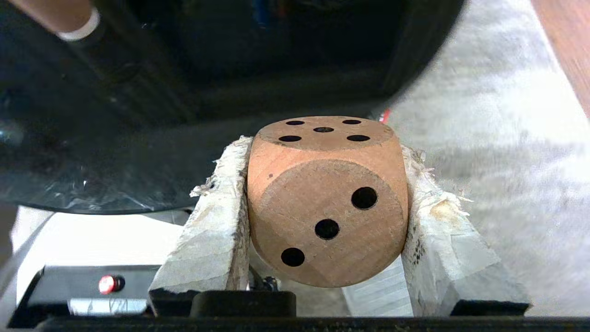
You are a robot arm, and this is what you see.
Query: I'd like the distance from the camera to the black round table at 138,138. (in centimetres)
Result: 36
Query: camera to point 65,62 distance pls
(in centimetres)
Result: 39
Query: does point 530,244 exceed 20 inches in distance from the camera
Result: Yes.
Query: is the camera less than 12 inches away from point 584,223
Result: No.
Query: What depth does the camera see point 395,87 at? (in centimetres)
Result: 36
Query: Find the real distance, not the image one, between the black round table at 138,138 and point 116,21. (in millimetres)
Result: 185
